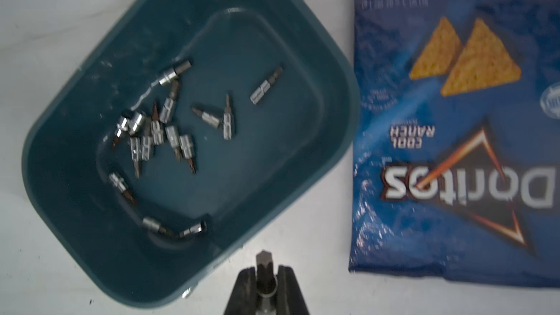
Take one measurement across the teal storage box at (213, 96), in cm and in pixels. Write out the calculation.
Physical size ≈ 23.9 cm
Opposite edges: (54, 234), (311, 12)
Size in pixels = √((311 − 54)² + (234 − 12)²) = 340 px
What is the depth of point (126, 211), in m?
0.241
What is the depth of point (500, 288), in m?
0.216
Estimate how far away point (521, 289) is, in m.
0.214
